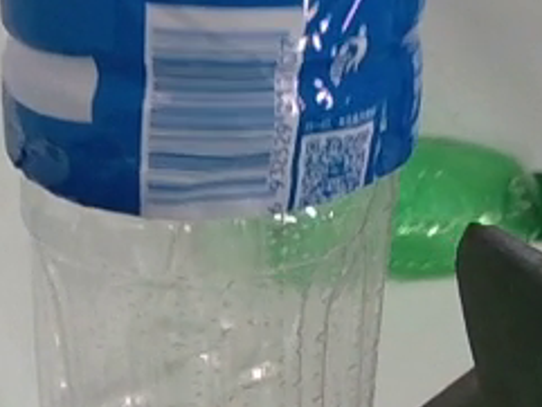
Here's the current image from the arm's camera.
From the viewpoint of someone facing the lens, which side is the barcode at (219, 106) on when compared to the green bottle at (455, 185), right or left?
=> right
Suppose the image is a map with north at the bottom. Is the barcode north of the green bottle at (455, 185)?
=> no
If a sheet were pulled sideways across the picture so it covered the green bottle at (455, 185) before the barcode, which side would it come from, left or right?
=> right
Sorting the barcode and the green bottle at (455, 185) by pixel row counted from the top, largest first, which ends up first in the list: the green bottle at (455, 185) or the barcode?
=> the green bottle
